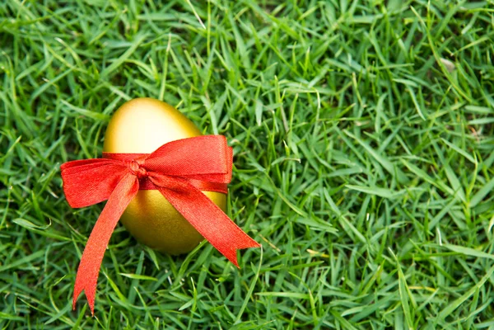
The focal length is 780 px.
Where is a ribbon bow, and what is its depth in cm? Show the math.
Position in the image: (162, 176)
Edge pixels: (72, 206), (230, 178)
Size in the image = sqrt((230 - 72)**2 + (206 - 178)**2) = 160 px
True size ~ 5.8 cm
Depth = focal length * true size / size in the image = 780 * 5.8 / 160 = 28.3 cm
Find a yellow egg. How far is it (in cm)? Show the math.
Position in the image: (152, 204)
Edge pixels: (139, 98), (170, 253)
Size in the image = sqrt((170 - 139)**2 + (253 - 98)**2) = 158 px
True size ~ 5.8 cm
Depth = focal length * true size / size in the image = 780 * 5.8 / 158 = 28.6 cm
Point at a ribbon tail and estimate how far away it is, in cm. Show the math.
Position in the image: (102, 239)
Edge pixels: (74, 308), (128, 173)
Size in the image = sqrt((128 - 74)**2 + (308 - 173)**2) = 145 px
True size ~ 5.2 cm
Depth = focal length * true size / size in the image = 780 * 5.2 / 145 = 28.0 cm
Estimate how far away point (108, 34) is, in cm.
32.8
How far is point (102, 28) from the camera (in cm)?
32.7
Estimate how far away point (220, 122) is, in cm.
32.3
